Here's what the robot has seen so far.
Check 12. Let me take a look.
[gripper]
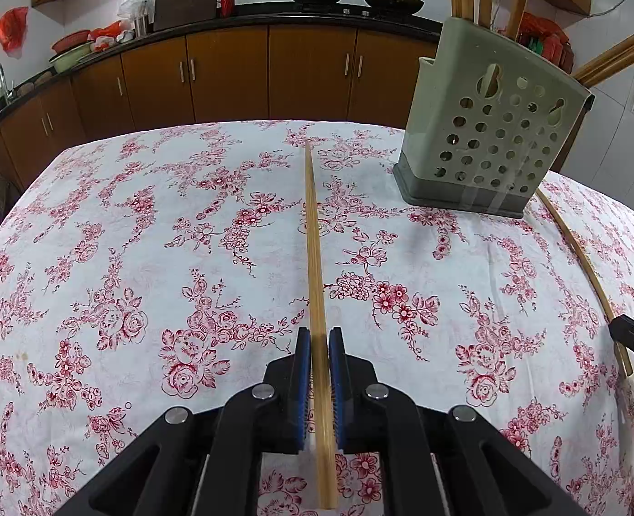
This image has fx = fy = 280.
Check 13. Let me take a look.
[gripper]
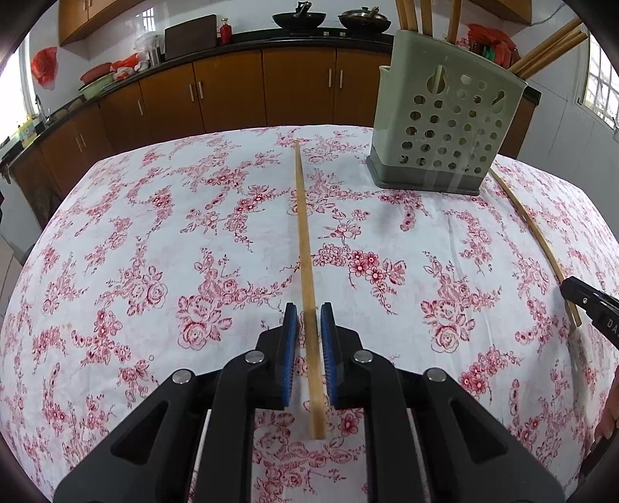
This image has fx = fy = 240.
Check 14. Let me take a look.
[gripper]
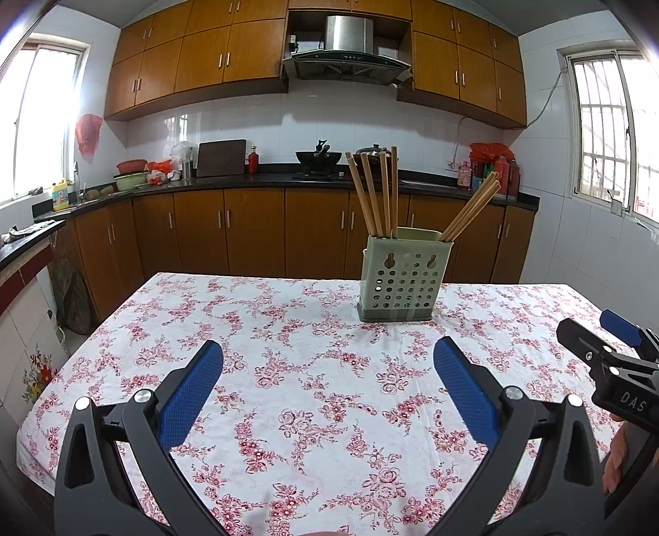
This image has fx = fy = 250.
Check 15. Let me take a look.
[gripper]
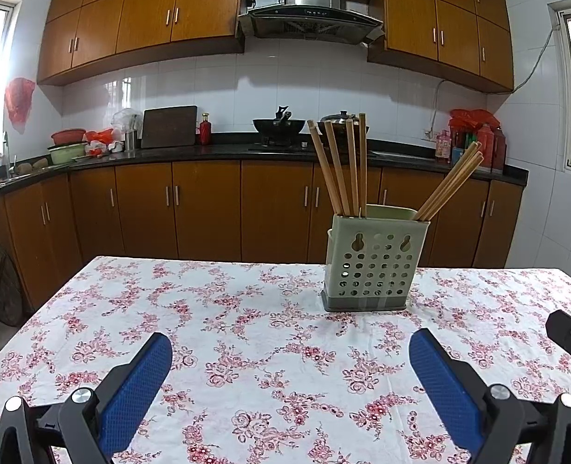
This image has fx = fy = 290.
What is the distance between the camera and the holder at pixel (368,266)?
around 37.1cm
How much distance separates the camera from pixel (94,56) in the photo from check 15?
around 134.0cm
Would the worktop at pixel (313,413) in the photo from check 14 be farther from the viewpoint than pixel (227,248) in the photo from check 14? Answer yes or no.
no
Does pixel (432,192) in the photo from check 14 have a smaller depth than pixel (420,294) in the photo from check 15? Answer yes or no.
no
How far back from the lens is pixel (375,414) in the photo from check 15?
around 22.4cm
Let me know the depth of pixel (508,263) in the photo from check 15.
around 166.6cm
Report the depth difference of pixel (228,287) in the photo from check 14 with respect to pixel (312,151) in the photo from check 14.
around -137.0cm
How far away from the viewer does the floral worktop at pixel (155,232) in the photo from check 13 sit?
around 17.0cm
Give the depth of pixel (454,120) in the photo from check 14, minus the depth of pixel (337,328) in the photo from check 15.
139.1cm
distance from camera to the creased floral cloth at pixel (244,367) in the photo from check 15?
around 28.5cm
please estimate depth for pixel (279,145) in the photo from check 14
around 181.4cm
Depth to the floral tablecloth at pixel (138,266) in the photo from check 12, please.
around 15.0cm
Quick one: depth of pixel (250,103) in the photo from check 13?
around 110.1cm
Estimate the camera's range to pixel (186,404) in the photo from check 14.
around 7.3cm
